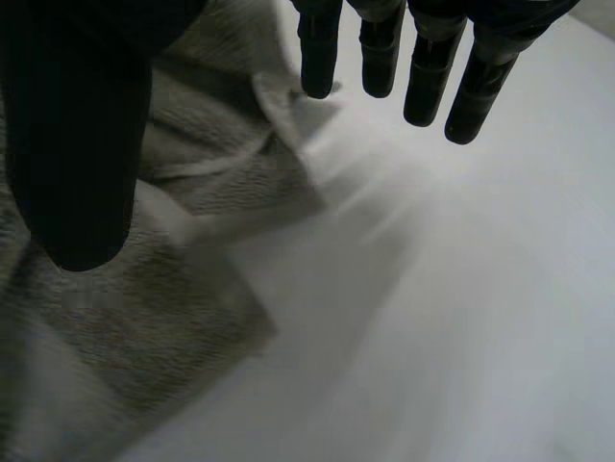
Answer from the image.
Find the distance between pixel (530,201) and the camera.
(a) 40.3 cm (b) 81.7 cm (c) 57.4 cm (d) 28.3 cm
d
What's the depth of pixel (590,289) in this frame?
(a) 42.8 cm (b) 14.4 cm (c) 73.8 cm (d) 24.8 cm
d
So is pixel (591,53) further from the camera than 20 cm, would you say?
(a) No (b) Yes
b
